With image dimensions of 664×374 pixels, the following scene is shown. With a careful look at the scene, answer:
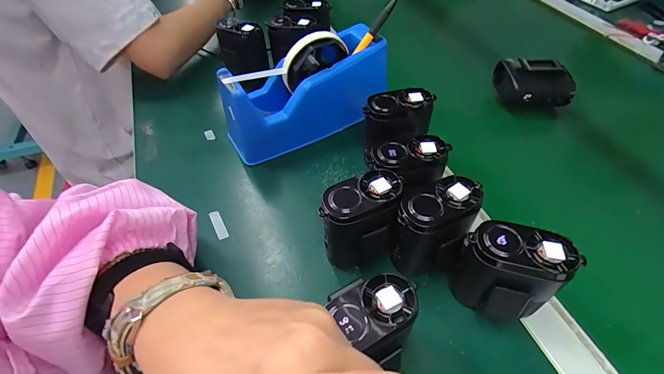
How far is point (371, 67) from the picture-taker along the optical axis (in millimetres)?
422

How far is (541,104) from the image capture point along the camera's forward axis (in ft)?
1.53

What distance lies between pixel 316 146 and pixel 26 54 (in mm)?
454

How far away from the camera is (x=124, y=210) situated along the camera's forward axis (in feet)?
0.79

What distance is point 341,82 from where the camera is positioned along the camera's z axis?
40.9 centimetres

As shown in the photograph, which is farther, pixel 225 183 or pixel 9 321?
pixel 225 183

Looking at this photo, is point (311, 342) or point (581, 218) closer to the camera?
point (311, 342)

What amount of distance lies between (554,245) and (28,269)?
1.105 feet

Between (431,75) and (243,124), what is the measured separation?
1.41 m

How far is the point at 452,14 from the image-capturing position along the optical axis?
141.5cm

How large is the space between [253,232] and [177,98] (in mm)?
286

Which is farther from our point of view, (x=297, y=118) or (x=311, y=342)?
(x=297, y=118)

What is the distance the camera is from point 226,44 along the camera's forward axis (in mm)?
485

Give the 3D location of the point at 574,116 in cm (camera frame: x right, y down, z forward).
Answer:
(65.8, -19.1, 95.6)

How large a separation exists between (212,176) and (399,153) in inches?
8.68

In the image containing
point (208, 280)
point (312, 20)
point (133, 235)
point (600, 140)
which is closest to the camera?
point (208, 280)

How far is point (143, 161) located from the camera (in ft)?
1.37

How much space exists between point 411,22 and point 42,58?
4.180 ft

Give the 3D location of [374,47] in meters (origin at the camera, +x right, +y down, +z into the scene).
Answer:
(0.049, -0.163, 0.414)

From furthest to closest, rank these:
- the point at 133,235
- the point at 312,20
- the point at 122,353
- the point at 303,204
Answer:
1. the point at 312,20
2. the point at 303,204
3. the point at 133,235
4. the point at 122,353

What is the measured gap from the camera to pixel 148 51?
501 mm

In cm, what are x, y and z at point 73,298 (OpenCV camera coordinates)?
(-15.6, 6.7, 21.2)

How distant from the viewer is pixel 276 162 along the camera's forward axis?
42.0 centimetres
